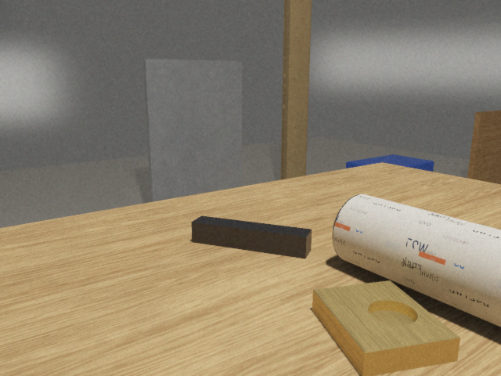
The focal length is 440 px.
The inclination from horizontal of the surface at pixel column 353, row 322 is 0 deg.
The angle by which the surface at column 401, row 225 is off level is 41 deg.
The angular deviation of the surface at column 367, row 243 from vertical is 7 deg.
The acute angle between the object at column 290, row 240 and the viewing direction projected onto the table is 70 deg.
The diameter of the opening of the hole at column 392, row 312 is 3 centimeters.
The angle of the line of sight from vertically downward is 76 deg.
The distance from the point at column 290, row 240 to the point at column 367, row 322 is 12 centimeters.
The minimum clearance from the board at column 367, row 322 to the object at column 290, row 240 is 7 centimeters.
